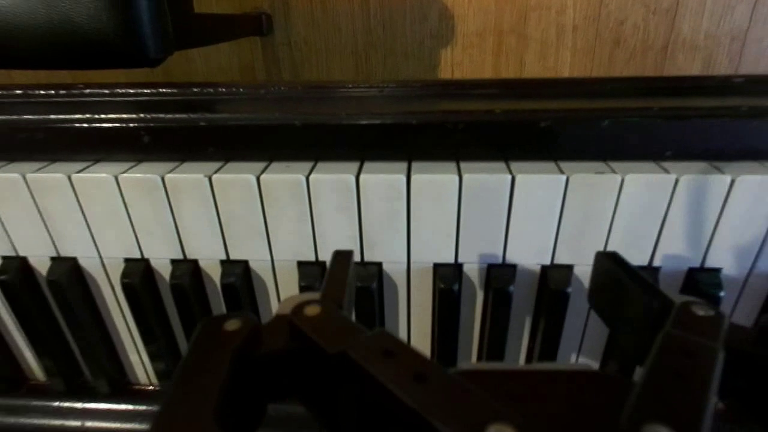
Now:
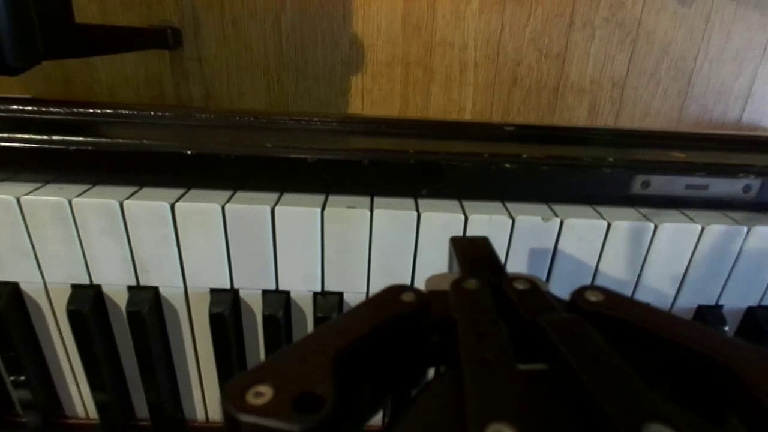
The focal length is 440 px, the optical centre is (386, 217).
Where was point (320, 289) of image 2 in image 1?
[549, 262]
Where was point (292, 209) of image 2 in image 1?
[534, 177]
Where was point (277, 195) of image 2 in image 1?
[505, 164]
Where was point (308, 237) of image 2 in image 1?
[546, 207]
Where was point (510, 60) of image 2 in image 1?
[613, 20]
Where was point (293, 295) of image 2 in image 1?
[519, 269]
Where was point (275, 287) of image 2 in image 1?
[501, 260]
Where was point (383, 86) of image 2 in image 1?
[474, 58]
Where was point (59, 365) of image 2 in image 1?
hidden
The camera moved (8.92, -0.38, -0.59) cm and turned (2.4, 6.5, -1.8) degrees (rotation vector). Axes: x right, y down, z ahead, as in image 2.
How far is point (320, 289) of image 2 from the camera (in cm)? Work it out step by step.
Match in image 1: (549, 262)
Lens distortion: small
Without the rotation = (549, 262) rotated by (-2.4, -6.5, 1.8) degrees = (493, 283)
Disparity in x = 493 - 320 = 173 px
Pixels from centre = 493 - 386 = 107 px
Depth = (focal length * move right - pixels from centre * move ahead) / disparity = (440 * 8.92 - 107 * (-0.59)) / 173 = (3924.8 - (-63.13)) / 173 = 3987.93 / 173 = 23.1 cm
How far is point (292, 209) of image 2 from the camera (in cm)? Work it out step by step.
Match in image 1: (534, 177)
Lens distortion: small
Without the rotation = (534, 177) rotated by (-2.4, -6.5, 1.8) degrees = (481, 200)
Disparity in x = 481 - 292 = 189 px
Pixels from centre = 481 - 386 = 95 px
Depth = (focal length * move right - pixels from centre * move ahead) / disparity = (440 * 8.92 - 95 * (-0.59)) / 189 = (3924.8 - (-56.05)) / 189 = 3980.85 / 189 = 21.1 cm
